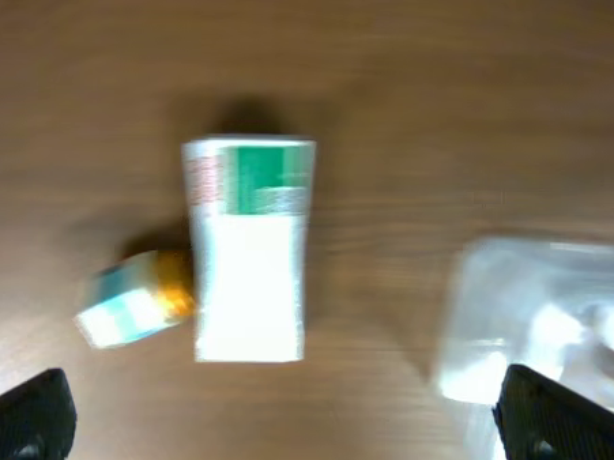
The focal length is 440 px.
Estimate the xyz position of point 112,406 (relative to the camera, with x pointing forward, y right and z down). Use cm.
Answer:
(27.7, -12.5, 11.3)

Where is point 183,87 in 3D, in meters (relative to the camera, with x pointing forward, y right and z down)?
(0.226, -0.064, -0.073)

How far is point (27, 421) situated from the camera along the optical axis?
77mm

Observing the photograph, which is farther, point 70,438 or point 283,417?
point 283,417

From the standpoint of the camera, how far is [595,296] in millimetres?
273

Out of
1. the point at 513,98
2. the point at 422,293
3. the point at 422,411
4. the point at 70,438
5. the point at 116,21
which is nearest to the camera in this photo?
the point at 70,438

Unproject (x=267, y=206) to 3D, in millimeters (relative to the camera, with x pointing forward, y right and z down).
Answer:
(216, -19, -12)

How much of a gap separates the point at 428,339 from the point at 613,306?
0.380 ft

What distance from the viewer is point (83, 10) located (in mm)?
214

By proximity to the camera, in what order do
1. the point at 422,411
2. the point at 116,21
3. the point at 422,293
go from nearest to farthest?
the point at 116,21 → the point at 422,293 → the point at 422,411

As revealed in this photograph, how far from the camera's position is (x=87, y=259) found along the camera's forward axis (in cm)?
24.9

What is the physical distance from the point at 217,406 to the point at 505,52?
265mm

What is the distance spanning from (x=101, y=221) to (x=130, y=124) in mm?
57

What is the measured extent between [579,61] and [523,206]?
79 millimetres

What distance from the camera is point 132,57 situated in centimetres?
22.1

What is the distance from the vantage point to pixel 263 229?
0.718ft

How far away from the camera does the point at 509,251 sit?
26.2 centimetres

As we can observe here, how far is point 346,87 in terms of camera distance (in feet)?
0.760

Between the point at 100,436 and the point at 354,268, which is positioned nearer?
the point at 354,268

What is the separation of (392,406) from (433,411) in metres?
0.028

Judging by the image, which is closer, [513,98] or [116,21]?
[116,21]

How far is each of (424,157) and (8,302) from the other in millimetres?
254

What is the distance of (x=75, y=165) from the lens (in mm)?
234
